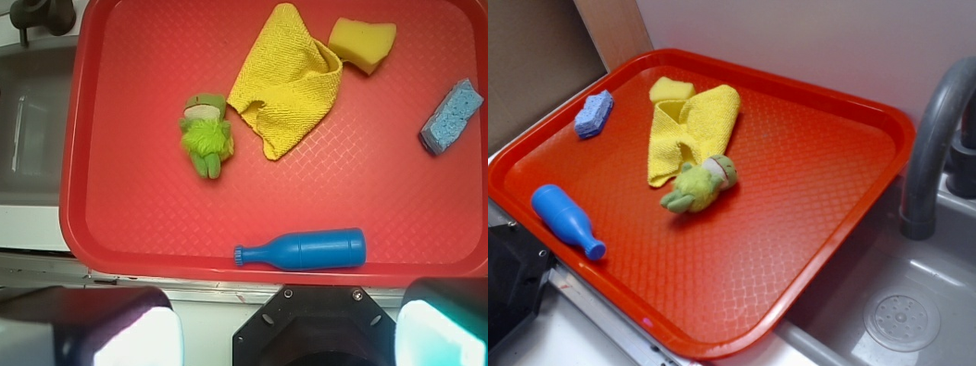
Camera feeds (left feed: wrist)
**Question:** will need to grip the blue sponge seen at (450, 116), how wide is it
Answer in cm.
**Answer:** 3.1 cm

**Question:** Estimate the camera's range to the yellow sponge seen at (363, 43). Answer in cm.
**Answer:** 27.1 cm

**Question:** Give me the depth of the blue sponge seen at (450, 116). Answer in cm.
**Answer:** 26.4 cm

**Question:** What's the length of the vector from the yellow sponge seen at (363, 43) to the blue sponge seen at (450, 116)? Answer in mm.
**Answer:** 101 mm

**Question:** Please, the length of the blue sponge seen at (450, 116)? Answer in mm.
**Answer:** 70 mm

